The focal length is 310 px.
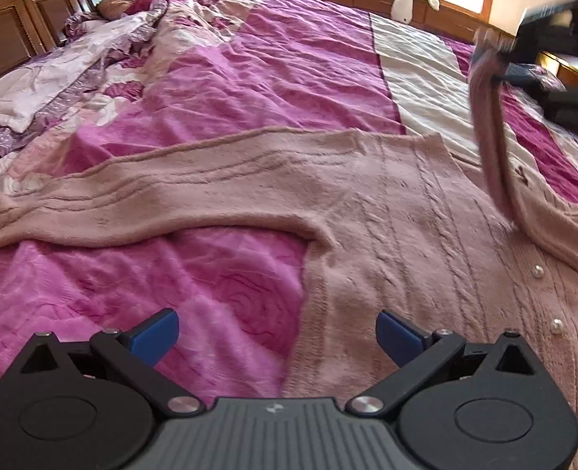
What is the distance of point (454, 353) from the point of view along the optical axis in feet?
0.254

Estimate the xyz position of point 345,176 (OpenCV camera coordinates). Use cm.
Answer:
(5.6, -5.8, 30.0)

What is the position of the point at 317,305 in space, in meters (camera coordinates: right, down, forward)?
(0.017, 0.043, 0.186)

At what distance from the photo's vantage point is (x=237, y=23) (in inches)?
32.49

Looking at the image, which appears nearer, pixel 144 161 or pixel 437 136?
pixel 144 161

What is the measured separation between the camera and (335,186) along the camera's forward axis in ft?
0.936

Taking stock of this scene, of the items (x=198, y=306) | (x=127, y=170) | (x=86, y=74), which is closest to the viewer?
(x=198, y=306)

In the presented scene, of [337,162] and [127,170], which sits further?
[337,162]

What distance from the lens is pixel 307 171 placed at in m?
0.294

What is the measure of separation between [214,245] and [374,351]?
130 mm

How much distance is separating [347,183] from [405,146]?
0.141 meters

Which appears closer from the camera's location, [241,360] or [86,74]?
[241,360]

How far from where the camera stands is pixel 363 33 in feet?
2.731

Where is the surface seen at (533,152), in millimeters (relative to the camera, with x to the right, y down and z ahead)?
(483, -163, 455)

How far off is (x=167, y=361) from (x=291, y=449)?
13.3 centimetres

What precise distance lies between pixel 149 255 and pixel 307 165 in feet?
0.561

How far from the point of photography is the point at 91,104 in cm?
41.0

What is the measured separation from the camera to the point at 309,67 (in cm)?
56.9

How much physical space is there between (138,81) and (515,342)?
0.644 meters

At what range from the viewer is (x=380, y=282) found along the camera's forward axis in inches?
8.30

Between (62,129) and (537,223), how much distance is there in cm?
61.3

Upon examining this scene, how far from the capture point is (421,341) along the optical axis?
96 millimetres

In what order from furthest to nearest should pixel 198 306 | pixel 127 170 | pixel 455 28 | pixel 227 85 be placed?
pixel 455 28
pixel 227 85
pixel 127 170
pixel 198 306
